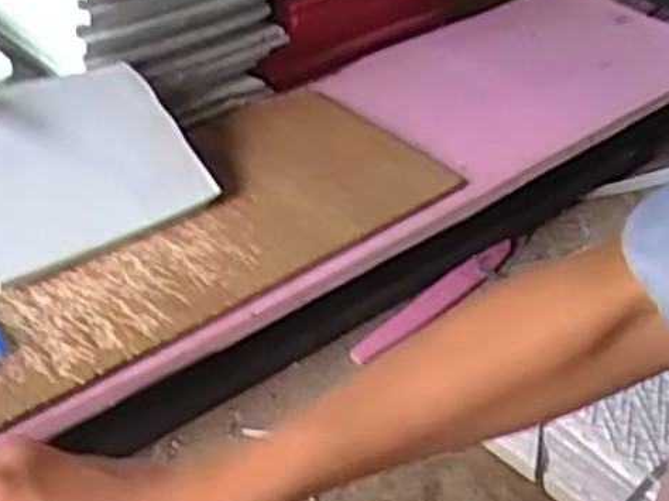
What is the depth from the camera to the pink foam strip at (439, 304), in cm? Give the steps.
Edges: (352, 361), (513, 243)
Real size across the view ≈ 18.4 cm
Size in the image = √((513 − 352)² + (361 − 243)²) = 200 px
Focal length ≈ 880 px
Depth = focal length × real size ÷ size in the image = 880 × 18.4 ÷ 200 = 81.0 cm
